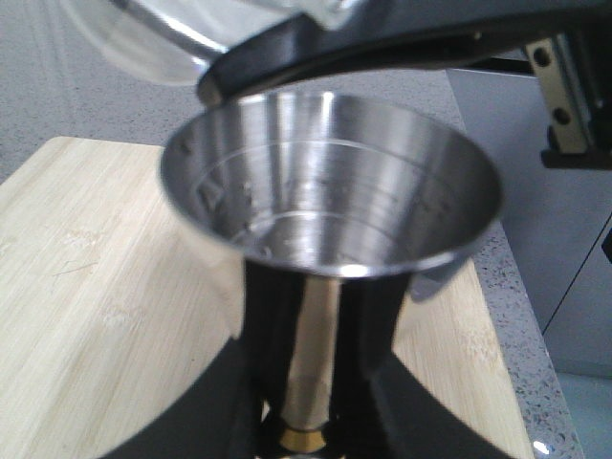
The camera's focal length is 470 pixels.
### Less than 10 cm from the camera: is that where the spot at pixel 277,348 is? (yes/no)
yes

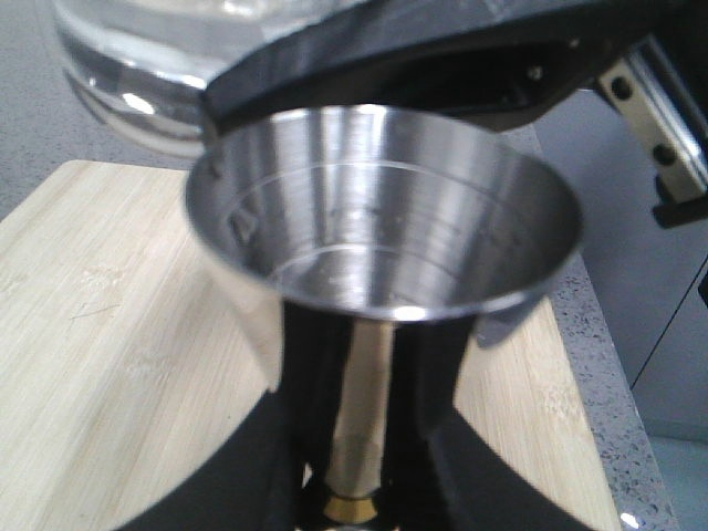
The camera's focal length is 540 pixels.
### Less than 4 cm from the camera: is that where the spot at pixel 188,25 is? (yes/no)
no

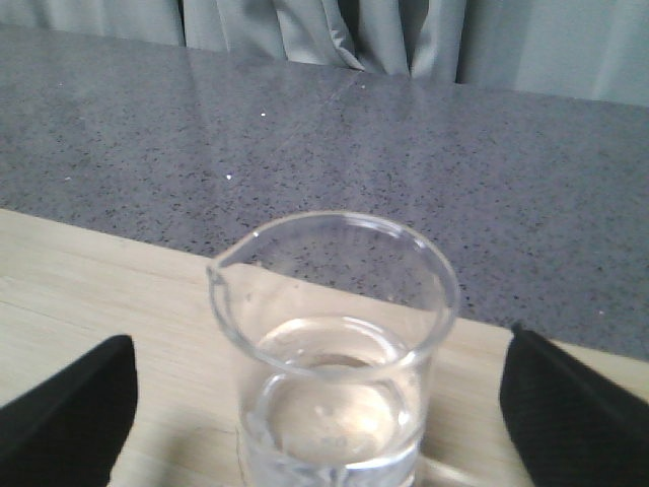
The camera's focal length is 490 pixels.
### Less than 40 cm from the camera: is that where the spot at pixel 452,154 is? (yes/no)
yes

